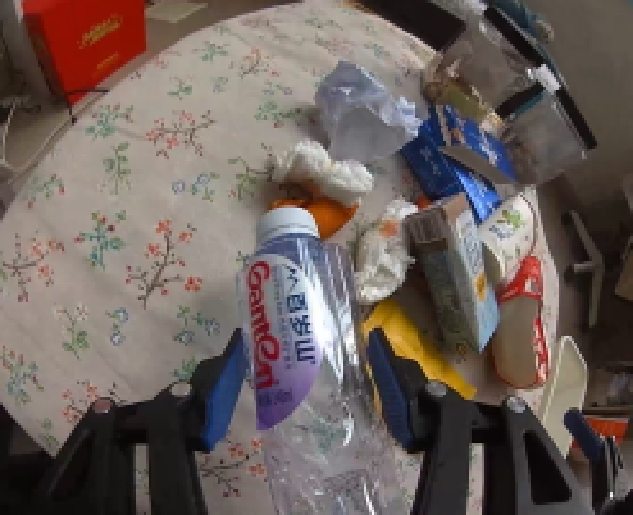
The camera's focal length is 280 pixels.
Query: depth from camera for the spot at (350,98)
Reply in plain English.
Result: I'd say 203 millimetres.
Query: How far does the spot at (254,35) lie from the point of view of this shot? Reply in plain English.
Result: Its depth is about 241 millimetres.
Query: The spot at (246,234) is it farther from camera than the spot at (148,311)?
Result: yes
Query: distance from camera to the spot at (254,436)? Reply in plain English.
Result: Estimated at 150 millimetres.
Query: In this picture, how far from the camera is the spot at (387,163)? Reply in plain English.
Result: Estimated at 241 millimetres.
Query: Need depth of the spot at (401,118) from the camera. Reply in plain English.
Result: 174 millimetres, roughly.
